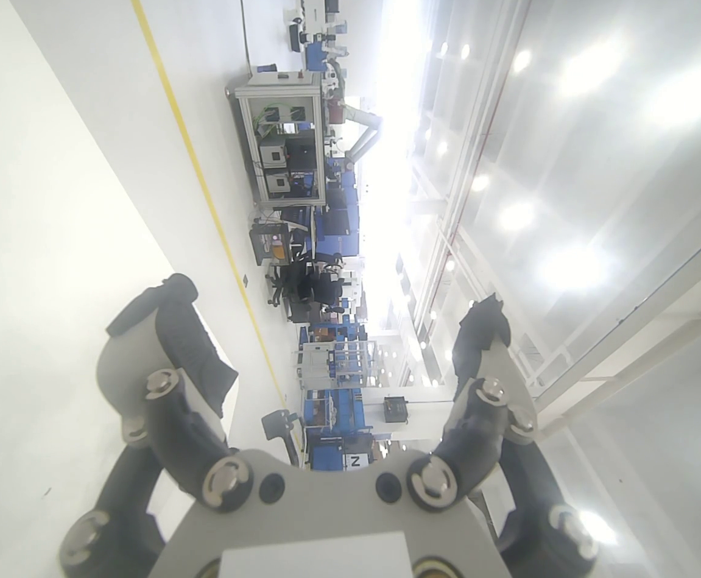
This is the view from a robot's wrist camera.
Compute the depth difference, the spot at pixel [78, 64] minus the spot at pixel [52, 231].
0.75 m
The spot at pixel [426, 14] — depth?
5.15 m
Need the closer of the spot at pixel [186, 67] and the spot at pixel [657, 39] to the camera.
the spot at pixel [186, 67]
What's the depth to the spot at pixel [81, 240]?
0.35 m
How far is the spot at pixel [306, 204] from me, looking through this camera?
3.32 m
